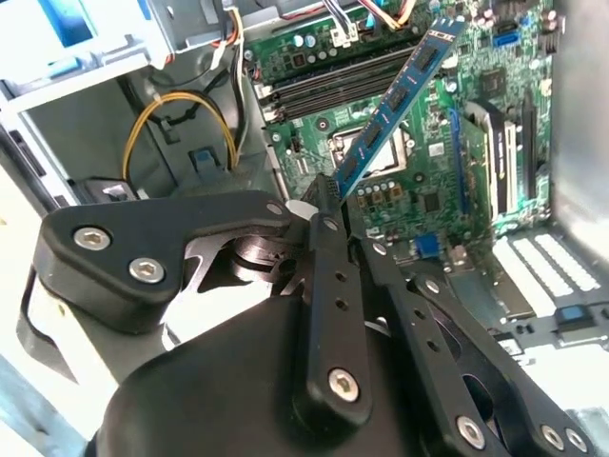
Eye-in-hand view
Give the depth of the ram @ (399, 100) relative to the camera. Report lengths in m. 0.155
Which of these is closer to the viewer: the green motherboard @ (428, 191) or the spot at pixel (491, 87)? spot at pixel (491, 87)
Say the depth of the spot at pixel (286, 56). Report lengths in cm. 30.8
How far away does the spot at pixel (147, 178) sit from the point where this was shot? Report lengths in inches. 12.9
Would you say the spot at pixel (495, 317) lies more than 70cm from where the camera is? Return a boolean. false
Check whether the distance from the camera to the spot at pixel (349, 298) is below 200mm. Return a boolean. true
